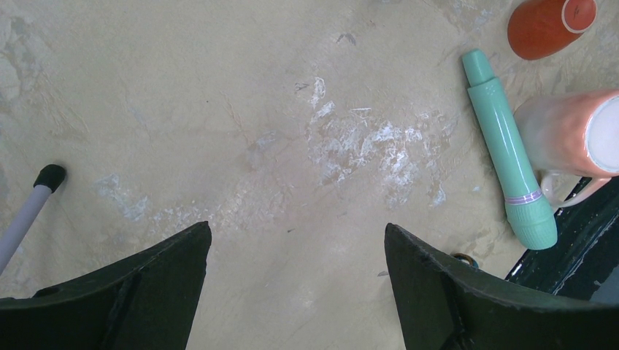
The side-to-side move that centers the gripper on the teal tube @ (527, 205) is 24.2 cm right.
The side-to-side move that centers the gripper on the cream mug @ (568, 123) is 24.7 cm right.
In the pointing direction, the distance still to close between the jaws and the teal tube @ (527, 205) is 12.2 cm.
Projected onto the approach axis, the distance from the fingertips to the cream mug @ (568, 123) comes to 15.1 cm.
